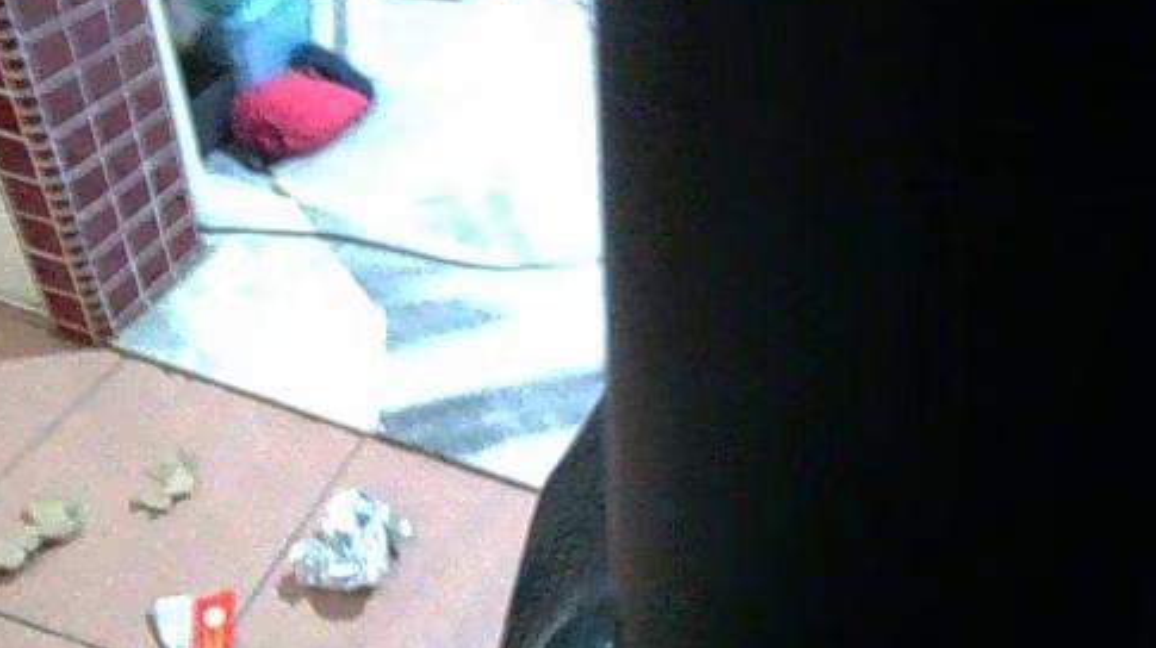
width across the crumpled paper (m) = 0.095
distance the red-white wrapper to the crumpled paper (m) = 0.139
